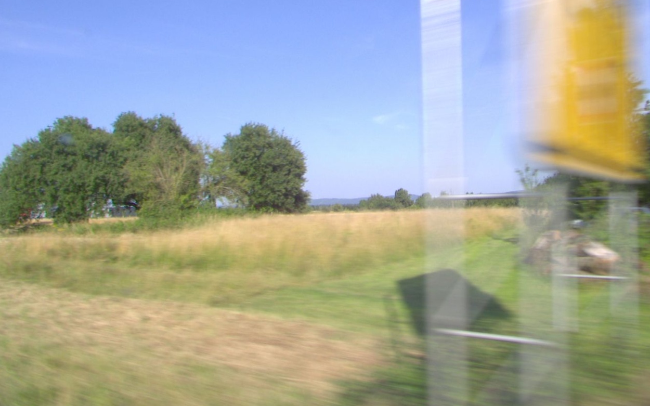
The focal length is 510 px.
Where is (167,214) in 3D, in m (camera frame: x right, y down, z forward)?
(-12.02, 0.91, 41.11)

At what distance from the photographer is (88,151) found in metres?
45.6

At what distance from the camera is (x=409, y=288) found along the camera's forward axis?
10.5 metres

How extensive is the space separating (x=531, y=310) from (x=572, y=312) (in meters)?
0.67

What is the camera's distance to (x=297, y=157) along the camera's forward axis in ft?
167

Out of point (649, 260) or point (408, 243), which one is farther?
point (408, 243)

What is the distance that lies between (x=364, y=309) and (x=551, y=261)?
19.2 feet

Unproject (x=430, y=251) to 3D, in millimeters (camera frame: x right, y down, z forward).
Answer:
(3927, 1749, 18558)

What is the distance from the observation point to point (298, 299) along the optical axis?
9746 mm

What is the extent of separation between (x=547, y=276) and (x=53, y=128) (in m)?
46.8

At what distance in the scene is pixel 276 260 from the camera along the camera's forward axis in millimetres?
12871

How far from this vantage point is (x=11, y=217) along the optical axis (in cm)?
4267

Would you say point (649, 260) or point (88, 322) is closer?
point (88, 322)

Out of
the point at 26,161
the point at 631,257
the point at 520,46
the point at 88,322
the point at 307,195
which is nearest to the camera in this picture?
the point at 520,46

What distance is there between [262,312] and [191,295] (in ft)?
6.16

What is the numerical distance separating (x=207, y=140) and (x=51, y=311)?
3410 centimetres

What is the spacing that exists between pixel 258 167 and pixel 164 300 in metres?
38.3

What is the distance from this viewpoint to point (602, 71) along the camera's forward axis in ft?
10.2

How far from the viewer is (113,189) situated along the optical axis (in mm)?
45106

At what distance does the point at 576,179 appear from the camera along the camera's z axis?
16.8 meters

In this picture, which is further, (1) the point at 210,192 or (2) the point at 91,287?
(1) the point at 210,192

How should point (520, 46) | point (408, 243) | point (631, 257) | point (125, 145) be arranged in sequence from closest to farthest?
point (520, 46)
point (631, 257)
point (408, 243)
point (125, 145)

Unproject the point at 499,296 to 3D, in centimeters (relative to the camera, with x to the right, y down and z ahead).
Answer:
(333, 172, 939)
